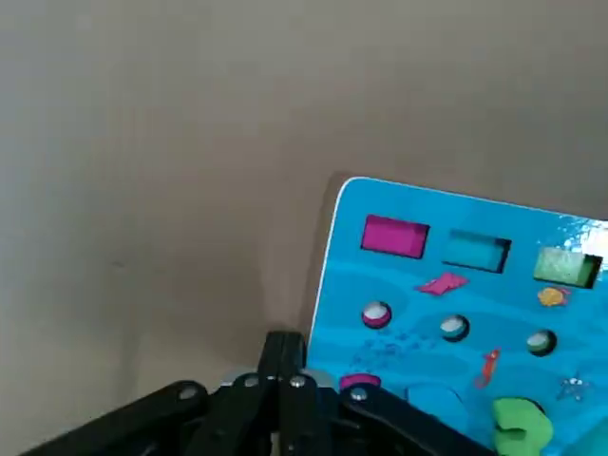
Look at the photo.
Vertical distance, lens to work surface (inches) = 5.8
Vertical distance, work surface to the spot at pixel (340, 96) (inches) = 0.0
